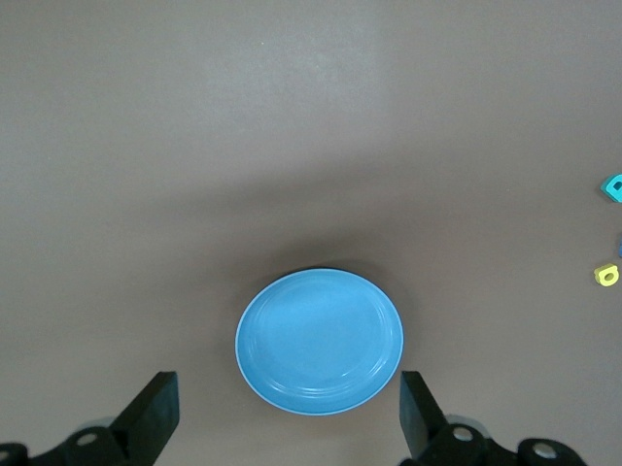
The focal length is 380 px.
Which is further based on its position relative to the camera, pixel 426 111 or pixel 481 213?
pixel 481 213

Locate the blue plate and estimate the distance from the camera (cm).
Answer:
(320,341), 46.3 cm

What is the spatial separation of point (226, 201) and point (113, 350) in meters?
0.237

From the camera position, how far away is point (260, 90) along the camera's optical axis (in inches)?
14.95

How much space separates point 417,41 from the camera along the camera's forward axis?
0.375m

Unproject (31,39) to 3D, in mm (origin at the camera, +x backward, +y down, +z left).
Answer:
(-354, -187, 267)

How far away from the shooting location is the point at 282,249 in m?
0.431

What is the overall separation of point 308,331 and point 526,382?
30.9 cm

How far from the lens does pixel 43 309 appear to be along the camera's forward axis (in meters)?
0.434

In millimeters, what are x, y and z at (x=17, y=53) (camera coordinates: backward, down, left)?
(-357, -175, 283)

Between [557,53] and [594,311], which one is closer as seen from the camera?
[557,53]

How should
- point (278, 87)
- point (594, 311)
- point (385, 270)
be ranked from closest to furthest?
point (278, 87), point (385, 270), point (594, 311)

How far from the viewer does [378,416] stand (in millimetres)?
509

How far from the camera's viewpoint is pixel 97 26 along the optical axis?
13.95 inches

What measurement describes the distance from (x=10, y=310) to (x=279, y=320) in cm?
31.1

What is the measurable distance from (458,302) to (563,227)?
150 millimetres

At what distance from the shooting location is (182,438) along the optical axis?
19.66 inches

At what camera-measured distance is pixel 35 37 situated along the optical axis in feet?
1.161
